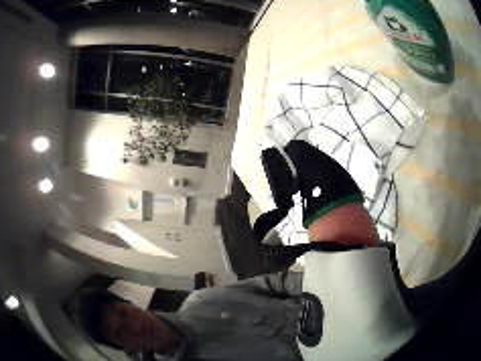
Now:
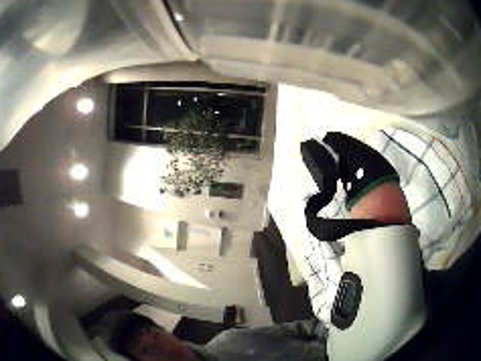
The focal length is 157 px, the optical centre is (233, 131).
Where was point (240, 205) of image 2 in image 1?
[204, 173]
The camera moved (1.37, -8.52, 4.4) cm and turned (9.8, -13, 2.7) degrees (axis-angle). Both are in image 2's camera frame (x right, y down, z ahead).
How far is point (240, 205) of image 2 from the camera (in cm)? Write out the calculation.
Match in image 1: (204, 173)
Lens distortion: too large to triangulate
Depth by eye ~ 348.0 cm
